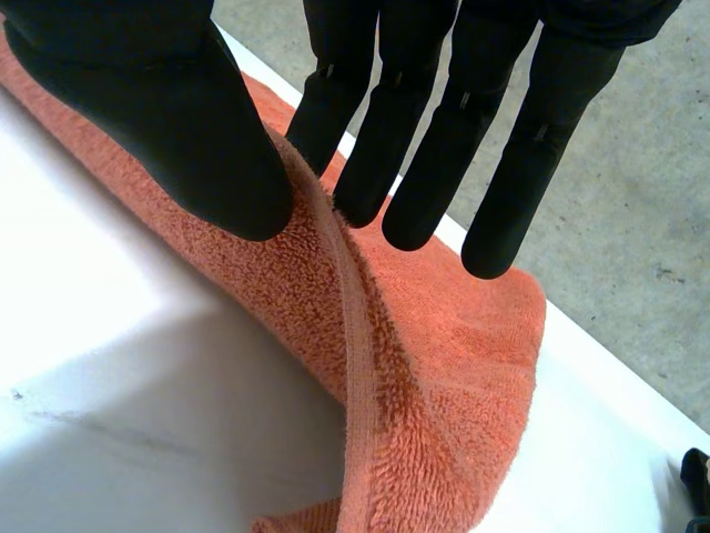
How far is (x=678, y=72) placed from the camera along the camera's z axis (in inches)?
17.38

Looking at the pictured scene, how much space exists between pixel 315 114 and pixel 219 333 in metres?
0.095

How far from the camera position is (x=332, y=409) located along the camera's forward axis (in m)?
0.178

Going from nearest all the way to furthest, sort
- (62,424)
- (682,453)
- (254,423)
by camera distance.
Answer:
(62,424)
(254,423)
(682,453)

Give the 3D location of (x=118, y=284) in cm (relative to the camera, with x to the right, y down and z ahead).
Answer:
(-9.0, 0.9, 16.9)

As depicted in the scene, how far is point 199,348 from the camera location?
0.548ft

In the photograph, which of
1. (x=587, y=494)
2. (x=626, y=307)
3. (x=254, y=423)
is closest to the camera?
(x=254, y=423)

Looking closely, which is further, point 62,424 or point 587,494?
point 587,494

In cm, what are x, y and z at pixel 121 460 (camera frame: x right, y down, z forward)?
(-6.7, 5.8, 12.7)

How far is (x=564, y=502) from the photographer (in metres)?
0.228

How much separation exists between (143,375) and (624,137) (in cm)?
52.4

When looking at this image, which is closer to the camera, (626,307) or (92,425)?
(92,425)

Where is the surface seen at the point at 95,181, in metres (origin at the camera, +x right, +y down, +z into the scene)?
(-0.116, -0.037, 0.198)

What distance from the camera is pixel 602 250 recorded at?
508mm

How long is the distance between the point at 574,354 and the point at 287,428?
35.8cm

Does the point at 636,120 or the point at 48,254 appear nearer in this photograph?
the point at 48,254

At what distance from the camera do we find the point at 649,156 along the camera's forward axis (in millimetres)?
469

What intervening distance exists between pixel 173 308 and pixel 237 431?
0.184 feet

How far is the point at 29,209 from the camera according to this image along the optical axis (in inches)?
6.75

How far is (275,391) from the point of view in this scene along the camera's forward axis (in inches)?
6.73

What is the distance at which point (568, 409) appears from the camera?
32.2 centimetres

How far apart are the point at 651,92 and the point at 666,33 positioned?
0.055 m

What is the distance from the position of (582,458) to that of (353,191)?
9.92 inches
